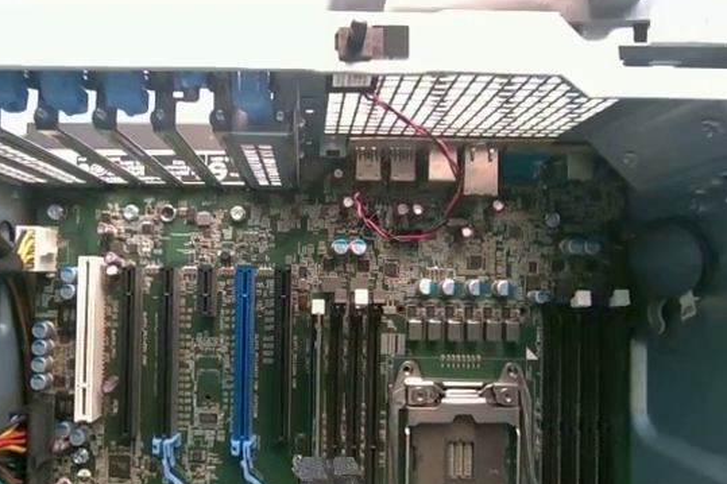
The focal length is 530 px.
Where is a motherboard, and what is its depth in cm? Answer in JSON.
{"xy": [240, 330], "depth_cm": 27.8}
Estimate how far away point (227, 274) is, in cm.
28.8
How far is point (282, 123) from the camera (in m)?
0.181
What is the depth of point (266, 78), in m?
0.169
